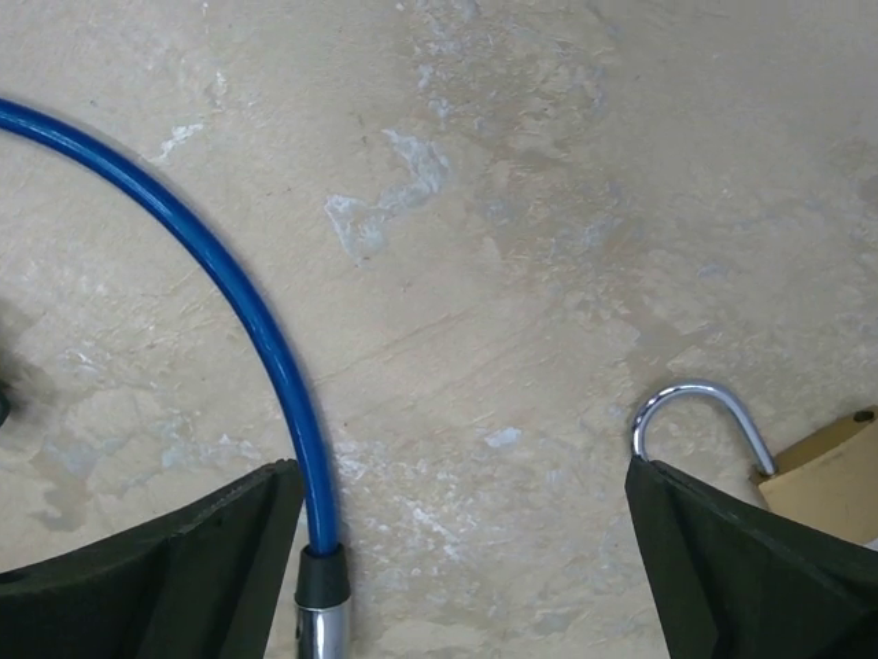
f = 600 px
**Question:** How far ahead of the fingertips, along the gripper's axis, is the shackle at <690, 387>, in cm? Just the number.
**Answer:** 9.8

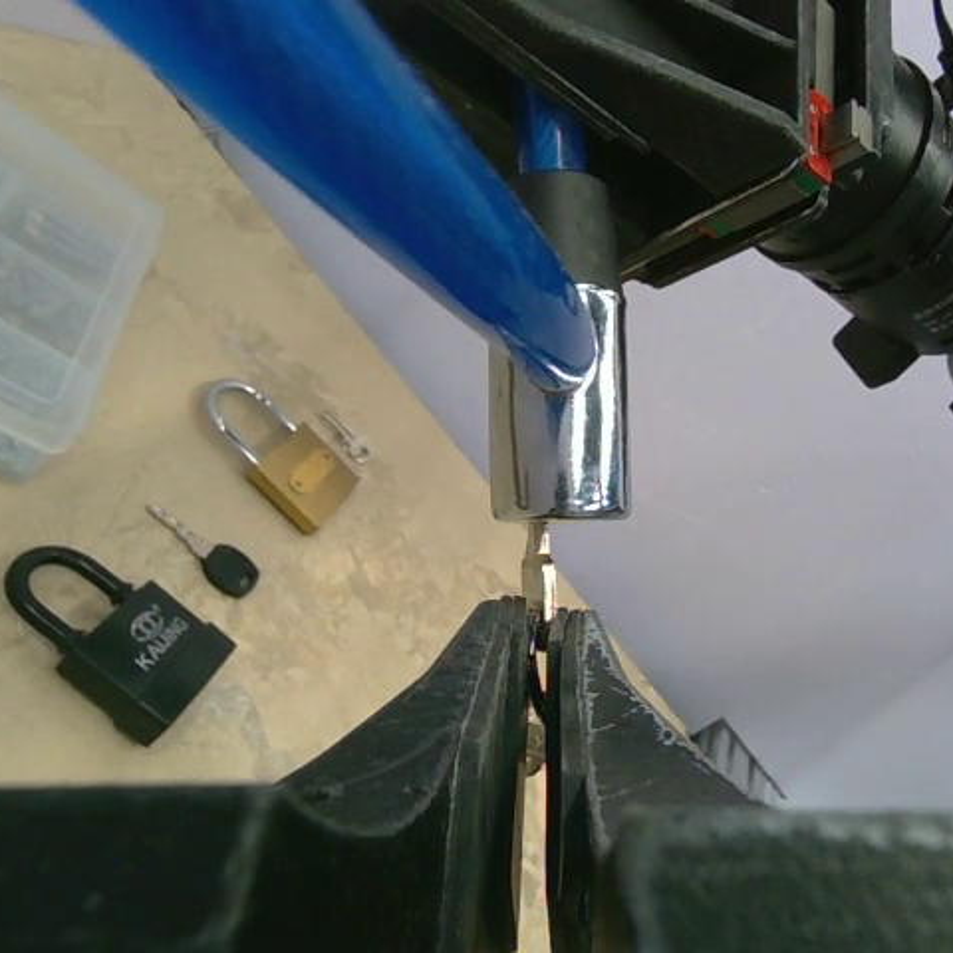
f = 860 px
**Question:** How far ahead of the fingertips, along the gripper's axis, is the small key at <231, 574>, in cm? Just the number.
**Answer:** 17.0

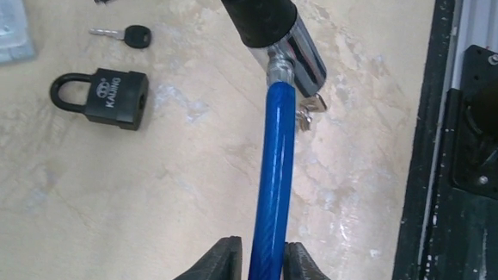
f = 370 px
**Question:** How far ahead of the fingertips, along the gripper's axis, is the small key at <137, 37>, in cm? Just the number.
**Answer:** 30.2

